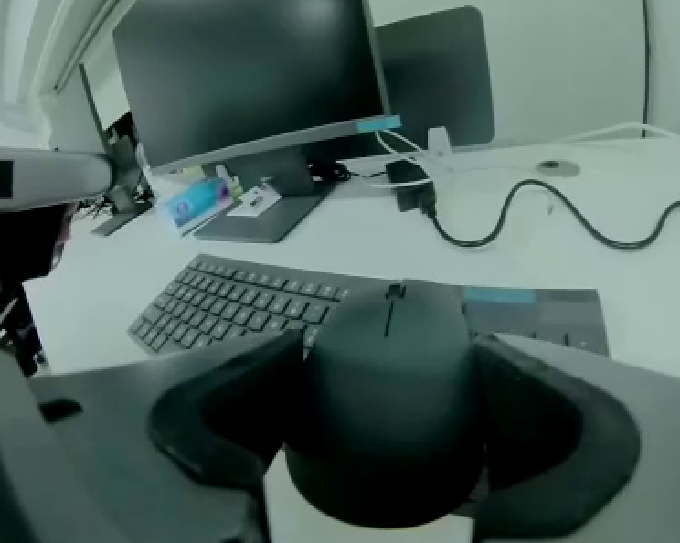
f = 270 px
<question>Does the camera see the dark mouse at 392,395 at a greater distance than the point at 141,130?</question>
<answer>no</answer>
<question>Order the keyboard at 236,297 and the point at 236,143 by distance to the camera: which is closest? Tell me briefly.</question>
<answer>The keyboard at 236,297 is nearer.</answer>
<question>I'm trying to figure out how much farther back the point at 150,222 is than the point at 282,441. Any idea (millimetres)? Tell me briefly.</question>
<answer>Roughly 587 mm.</answer>
<question>Distance of the point at 344,339 from the lens (millimetres)? Tell me briefly.</question>
<answer>The camera is 96 mm from the point at 344,339.</answer>
<question>Estimate how far from the lens the point at 520,35 is. (Unit: millimetres) Tell me briefly.</question>
<answer>I'd say 410 mm.</answer>
<question>I want to know how far the point at 136,262 is from the camera. (Unit: millimetres) Tell me briefly.</question>
<answer>That's 483 mm.</answer>
<question>Roughly how far is the dark mouse at 392,395 from the keyboard at 236,297 in the actual scene (millimetres)? Tell me briefly.</question>
<answer>Estimated: 220 mm.</answer>
